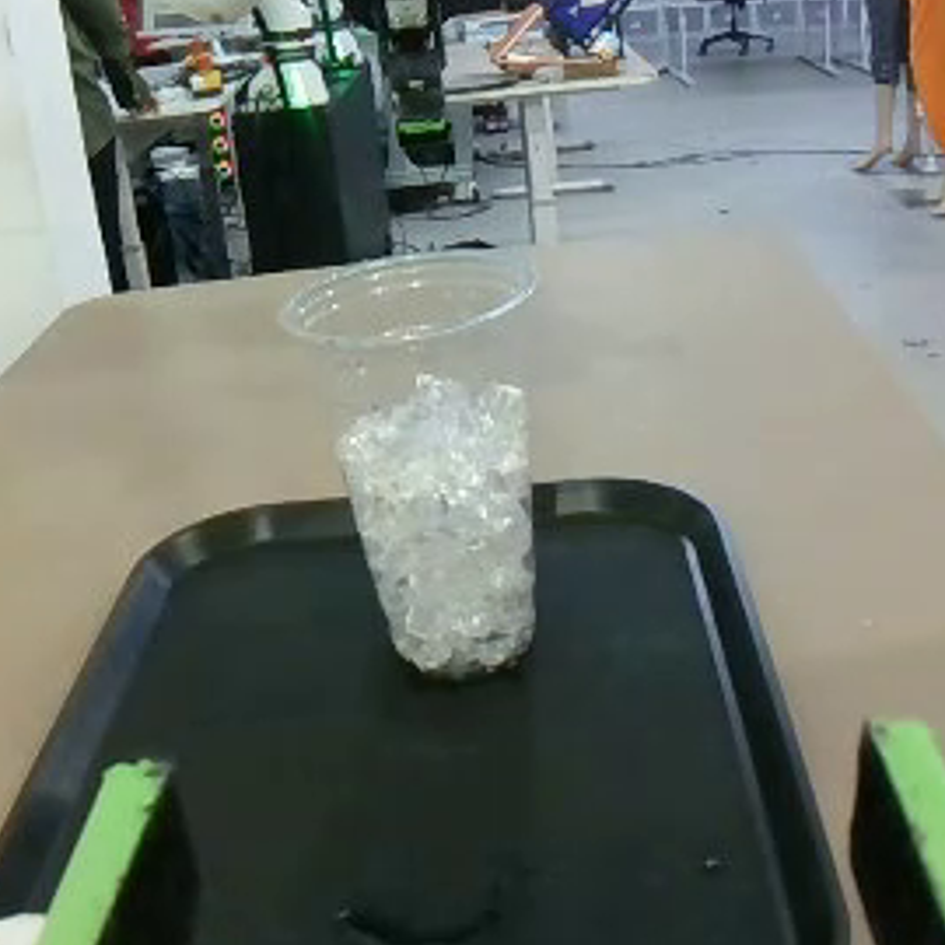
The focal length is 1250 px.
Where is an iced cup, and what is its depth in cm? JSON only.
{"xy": [432, 460], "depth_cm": 43.0}
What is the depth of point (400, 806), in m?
0.408
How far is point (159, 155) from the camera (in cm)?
343.8
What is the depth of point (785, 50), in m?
5.820
